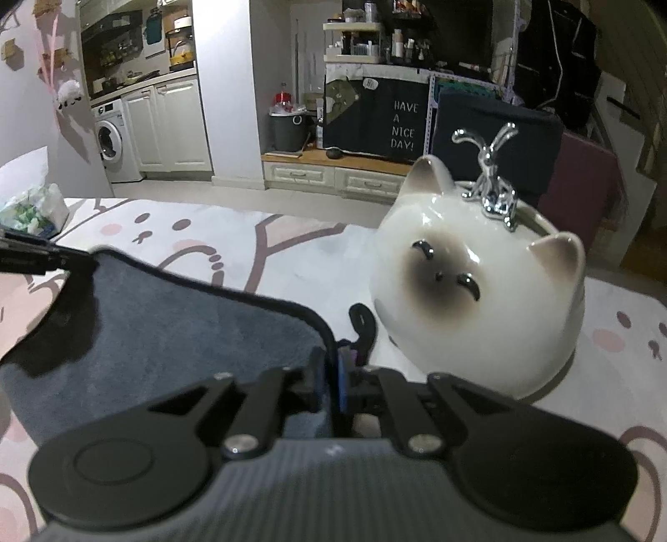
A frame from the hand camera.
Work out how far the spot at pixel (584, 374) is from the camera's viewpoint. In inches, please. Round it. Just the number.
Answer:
7
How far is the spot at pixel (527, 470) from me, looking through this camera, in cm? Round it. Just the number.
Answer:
4
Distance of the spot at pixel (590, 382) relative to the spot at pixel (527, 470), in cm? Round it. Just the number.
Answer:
23
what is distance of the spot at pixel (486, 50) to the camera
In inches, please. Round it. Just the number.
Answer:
53
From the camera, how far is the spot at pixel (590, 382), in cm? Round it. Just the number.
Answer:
18
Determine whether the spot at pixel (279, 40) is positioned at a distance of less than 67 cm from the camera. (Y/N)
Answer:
N
